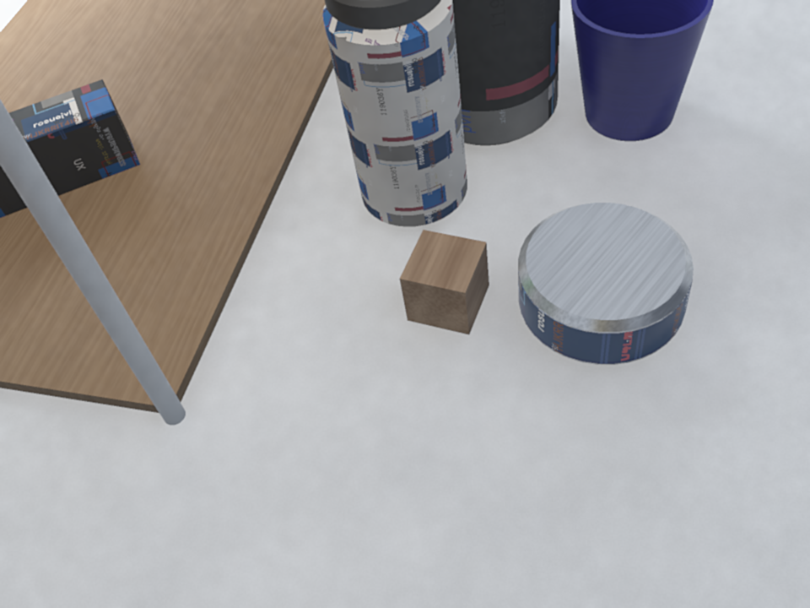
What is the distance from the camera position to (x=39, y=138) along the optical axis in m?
0.515

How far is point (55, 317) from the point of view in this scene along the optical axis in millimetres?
484

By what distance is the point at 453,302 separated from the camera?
0.436 meters

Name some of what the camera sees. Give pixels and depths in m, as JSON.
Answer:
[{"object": "can", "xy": [604, 283], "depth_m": 0.419}, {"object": "cup", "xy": [635, 66], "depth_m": 0.477}]

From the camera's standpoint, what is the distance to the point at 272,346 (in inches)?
18.24

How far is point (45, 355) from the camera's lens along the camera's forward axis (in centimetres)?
46.8

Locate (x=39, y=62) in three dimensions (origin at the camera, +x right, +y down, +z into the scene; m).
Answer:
(-0.271, -0.179, 0.645)

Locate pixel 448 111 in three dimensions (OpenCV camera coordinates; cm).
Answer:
(2.2, -9.9, 44.9)

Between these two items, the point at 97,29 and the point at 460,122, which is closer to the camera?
the point at 460,122

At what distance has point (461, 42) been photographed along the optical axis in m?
0.480

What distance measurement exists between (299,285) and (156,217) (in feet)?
0.350

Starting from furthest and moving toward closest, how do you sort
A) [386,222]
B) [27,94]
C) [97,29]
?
[97,29] → [27,94] → [386,222]

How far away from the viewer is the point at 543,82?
0.514 metres

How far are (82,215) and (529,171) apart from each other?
27.4 cm

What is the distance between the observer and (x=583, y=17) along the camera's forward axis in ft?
1.563

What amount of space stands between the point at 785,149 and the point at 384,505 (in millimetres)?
316

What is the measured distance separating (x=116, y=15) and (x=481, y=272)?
0.402 metres
